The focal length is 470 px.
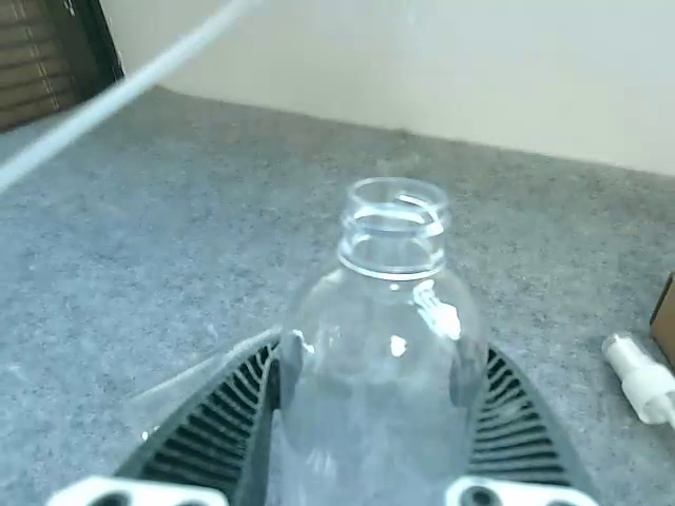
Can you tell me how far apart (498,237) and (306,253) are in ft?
0.449

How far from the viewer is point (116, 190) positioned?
0.432 meters

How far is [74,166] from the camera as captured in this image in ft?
1.565

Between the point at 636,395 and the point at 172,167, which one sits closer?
the point at 636,395

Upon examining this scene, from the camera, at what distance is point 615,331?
0.864 feet

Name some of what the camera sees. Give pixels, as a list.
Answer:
- clear bottle (390, 306)

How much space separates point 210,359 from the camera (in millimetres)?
267

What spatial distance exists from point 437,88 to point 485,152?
0.077 metres

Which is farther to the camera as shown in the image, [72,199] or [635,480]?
[72,199]

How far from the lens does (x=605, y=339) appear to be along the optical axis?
0.243m

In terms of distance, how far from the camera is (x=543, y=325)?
271 millimetres

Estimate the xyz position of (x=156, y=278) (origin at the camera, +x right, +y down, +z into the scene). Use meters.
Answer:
(-0.133, 0.018, 0.328)

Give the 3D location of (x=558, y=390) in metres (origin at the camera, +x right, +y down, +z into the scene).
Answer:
(0.103, 0.068, 0.237)

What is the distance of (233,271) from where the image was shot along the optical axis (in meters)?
0.329

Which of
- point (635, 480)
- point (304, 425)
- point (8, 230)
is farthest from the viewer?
point (8, 230)

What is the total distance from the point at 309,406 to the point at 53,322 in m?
0.260

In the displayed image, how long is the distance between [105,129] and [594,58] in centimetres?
50.1

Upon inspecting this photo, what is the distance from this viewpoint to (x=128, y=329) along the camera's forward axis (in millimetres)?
291
